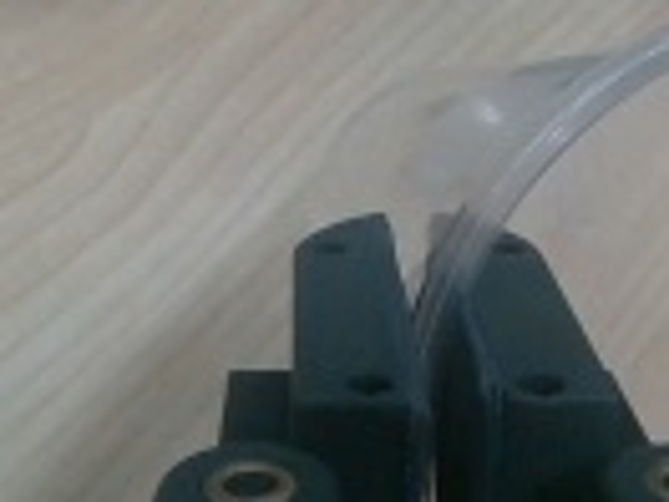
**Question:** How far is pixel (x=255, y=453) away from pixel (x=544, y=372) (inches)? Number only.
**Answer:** 0.9

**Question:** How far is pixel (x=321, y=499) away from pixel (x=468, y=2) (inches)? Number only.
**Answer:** 9.0

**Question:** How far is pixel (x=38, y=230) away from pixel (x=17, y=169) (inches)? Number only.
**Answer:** 0.7

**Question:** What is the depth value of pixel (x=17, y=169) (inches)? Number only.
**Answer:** 8.9

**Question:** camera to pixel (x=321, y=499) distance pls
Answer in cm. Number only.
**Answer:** 7.2

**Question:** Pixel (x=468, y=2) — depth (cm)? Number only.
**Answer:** 28.3

